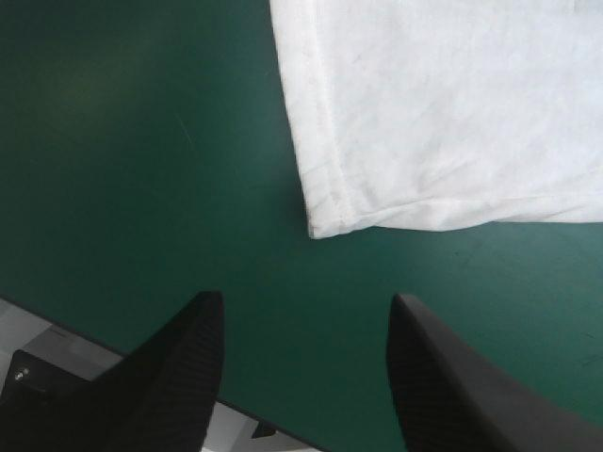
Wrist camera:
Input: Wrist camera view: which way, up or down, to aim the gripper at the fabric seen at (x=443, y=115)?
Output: Up, in its own frame.
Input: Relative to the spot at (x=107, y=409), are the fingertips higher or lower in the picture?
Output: The fingertips are higher in the picture.
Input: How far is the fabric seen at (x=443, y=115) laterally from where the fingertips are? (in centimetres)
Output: Close to 5.7 centimeters to the right.
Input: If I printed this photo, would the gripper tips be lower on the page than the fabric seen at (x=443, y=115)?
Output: Yes.
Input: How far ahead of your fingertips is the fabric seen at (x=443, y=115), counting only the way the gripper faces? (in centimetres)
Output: 8.8 centimeters from the fingertips.
